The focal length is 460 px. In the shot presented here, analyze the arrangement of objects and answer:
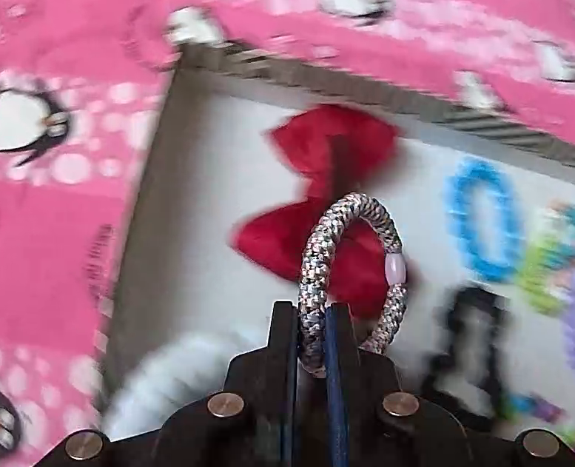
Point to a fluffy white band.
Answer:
[180,370]

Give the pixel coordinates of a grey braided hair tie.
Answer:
(351,274)

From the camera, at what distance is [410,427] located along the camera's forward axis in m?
0.073

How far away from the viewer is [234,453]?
0.072 m

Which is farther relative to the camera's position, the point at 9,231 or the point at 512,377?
the point at 512,377

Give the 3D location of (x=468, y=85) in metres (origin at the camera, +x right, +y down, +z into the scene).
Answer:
(0.127, -0.103, 0.291)

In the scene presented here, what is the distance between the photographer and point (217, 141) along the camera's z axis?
219 millimetres

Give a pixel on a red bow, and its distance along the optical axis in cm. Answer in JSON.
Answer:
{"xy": [320, 186], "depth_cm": 20.8}

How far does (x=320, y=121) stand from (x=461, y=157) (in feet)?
0.322

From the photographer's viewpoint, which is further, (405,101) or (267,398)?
(405,101)

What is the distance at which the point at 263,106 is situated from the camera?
23.4cm

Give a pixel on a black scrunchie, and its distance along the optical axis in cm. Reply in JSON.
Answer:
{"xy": [473, 348], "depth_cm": 20.8}

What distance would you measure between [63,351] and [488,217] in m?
0.229

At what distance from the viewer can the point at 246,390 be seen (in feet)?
0.291

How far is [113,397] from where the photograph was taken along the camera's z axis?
0.145 m

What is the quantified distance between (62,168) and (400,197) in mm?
171

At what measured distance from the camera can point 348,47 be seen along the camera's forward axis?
0.272m

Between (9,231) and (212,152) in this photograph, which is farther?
(212,152)

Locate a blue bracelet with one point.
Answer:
[487, 217]

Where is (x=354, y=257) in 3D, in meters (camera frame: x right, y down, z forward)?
(0.030, 0.011, 0.200)

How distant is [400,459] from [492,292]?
0.180 meters

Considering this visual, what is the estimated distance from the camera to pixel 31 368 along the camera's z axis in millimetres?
157
